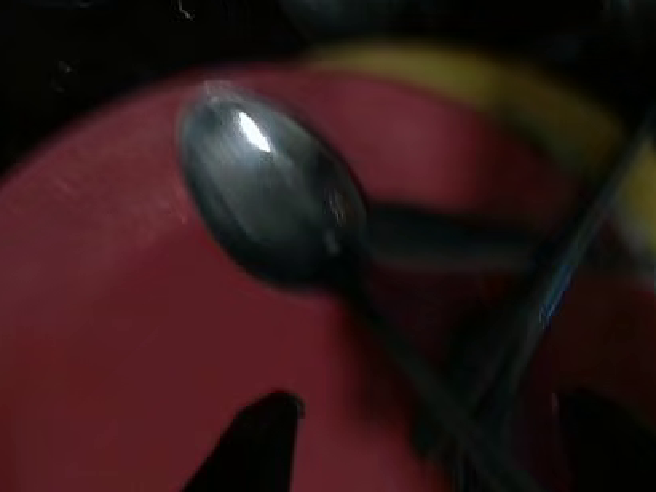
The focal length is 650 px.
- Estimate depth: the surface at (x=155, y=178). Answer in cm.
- 18.2 centimeters
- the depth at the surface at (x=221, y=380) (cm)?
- 17.3 centimeters
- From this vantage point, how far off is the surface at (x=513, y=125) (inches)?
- 6.6 inches
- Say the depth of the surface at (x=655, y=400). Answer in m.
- 0.141 meters
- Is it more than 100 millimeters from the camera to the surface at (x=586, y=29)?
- yes
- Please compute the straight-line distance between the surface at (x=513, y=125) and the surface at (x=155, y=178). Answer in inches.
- 3.8 inches
